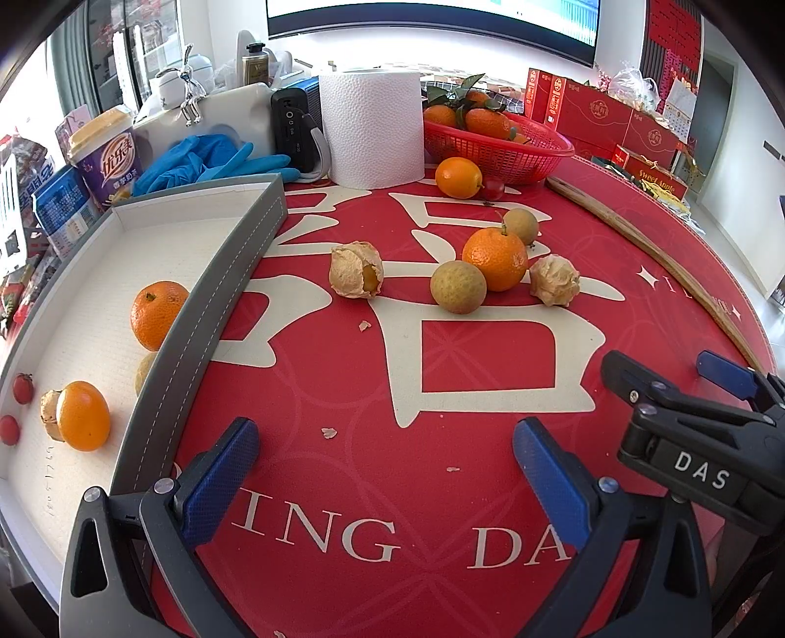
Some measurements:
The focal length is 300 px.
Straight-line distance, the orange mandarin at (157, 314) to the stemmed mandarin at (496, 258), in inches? 6.5 in
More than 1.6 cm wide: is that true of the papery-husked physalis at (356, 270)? yep
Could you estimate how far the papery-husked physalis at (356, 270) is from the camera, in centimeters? 13.3 cm
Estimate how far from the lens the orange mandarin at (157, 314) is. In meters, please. 0.111 m
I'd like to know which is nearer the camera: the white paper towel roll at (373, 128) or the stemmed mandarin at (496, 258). the stemmed mandarin
